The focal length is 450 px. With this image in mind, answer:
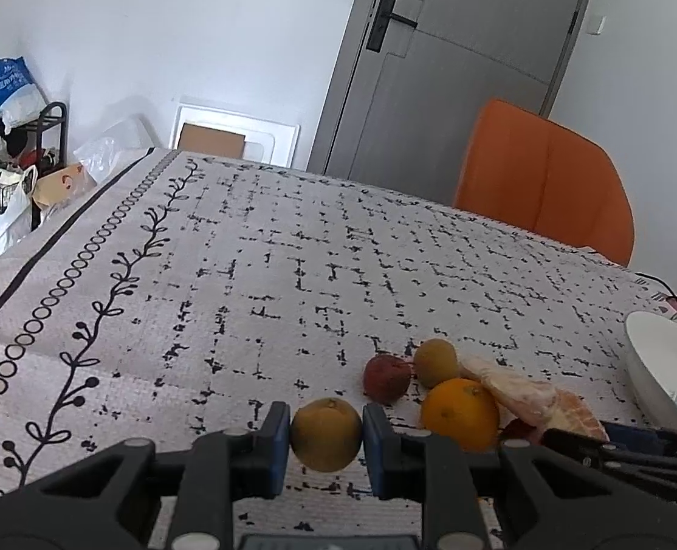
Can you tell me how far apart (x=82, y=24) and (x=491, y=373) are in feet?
6.02

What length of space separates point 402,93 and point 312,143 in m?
0.39

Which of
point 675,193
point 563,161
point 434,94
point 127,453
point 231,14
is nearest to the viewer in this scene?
point 127,453

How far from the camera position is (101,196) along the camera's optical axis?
1.089 ft

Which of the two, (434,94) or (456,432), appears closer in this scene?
(456,432)

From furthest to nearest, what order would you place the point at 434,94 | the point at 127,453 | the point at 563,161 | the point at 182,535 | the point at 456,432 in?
1. the point at 434,94
2. the point at 563,161
3. the point at 456,432
4. the point at 127,453
5. the point at 182,535

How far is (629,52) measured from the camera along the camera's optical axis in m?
1.19

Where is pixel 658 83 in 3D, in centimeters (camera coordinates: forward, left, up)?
(106.2, -99.9, 62.0)

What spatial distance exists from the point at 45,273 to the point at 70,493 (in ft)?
0.68

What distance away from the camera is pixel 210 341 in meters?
0.22

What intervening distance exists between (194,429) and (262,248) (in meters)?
0.17

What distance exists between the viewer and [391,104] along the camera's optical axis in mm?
1618

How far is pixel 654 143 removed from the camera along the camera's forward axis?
1.09 m

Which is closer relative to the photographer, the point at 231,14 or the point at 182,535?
the point at 182,535

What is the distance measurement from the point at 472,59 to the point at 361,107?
47.6 cm

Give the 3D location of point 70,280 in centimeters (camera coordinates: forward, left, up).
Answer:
(23.0, 15.6, -0.1)

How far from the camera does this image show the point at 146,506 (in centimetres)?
7.5

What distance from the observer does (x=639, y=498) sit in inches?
2.37

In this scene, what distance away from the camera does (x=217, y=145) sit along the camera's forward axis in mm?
1587

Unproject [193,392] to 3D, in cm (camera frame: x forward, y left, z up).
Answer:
(19.0, 6.5, -5.2)

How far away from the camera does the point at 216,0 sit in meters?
1.37

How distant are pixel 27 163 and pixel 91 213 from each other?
4.884ft

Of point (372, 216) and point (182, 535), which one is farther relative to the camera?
point (372, 216)
